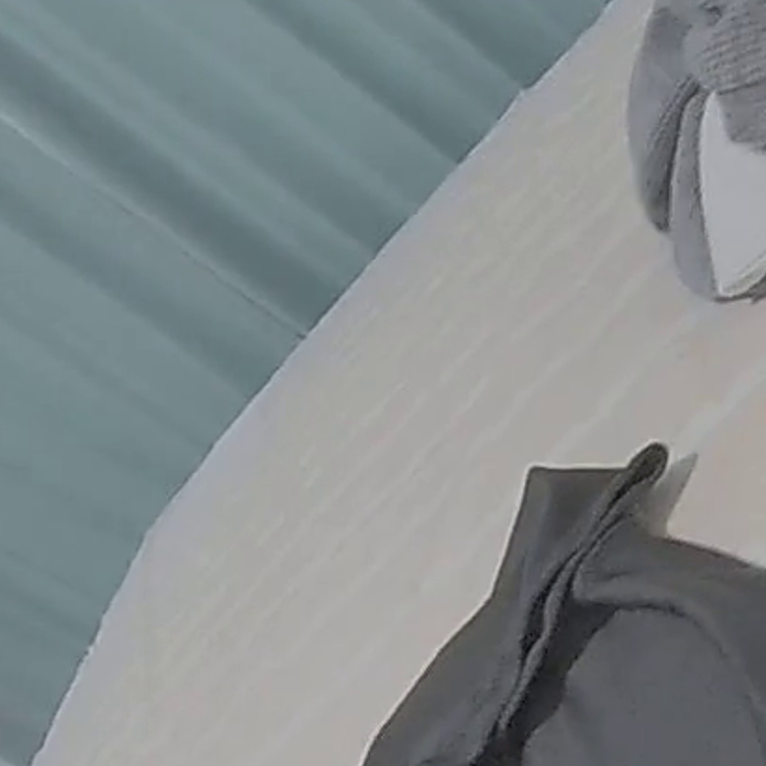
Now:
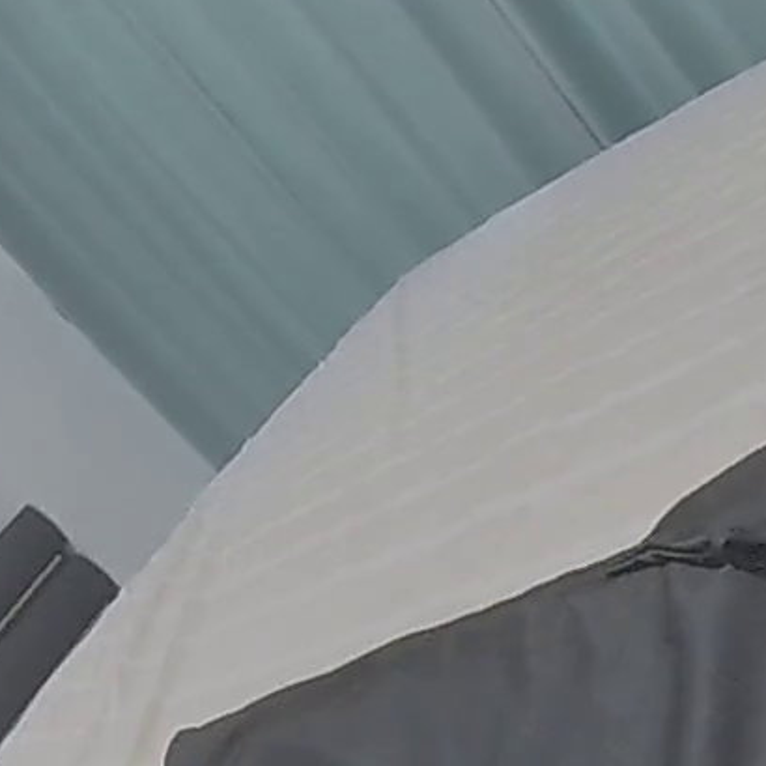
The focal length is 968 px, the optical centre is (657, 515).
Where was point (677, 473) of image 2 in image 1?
[382, 693]
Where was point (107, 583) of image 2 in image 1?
out of view
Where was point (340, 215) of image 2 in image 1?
[76, 488]
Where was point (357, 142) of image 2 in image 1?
[67, 409]
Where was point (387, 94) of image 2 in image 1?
[80, 351]
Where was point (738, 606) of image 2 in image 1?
out of view
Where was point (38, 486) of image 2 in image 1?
out of view
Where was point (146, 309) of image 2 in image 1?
out of view
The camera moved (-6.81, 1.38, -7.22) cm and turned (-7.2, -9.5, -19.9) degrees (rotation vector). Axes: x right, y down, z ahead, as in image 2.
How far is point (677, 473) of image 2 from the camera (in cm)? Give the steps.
Same point in image 1: (382, 693)
Lens distortion: small
With the camera's turn undone = (382, 693) rotated by (7.2, 9.5, 19.9) degrees = (527, 495)
Parallax in x = 527 - 677 = -150 px
Pixels from centre = 527 - 657 = -130 px
Depth = (focal length × move right - pixels from centre × move ahead) / parallax = (968 × (-6.81) - (-130) × (-7.22)) / (-150) = (-6592.08 - 938.6) / (-150) = -7530.68 / (-150) = 50.2 cm
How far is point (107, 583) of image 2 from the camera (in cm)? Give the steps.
Same point in image 1: out of view, so can't triangulate
Depth by eye ≈ 236.0 cm
